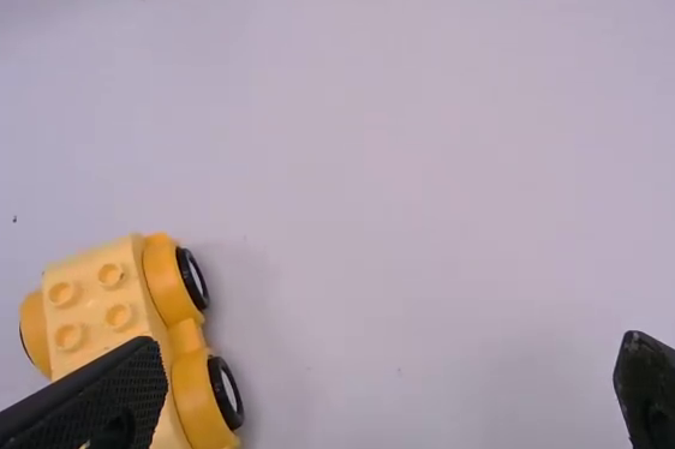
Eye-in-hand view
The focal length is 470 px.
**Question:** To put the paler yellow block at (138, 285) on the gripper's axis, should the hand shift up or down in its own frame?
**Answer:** down

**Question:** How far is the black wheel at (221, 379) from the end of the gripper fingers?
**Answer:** 9.5 cm

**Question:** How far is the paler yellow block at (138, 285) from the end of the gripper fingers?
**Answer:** 11.0 cm

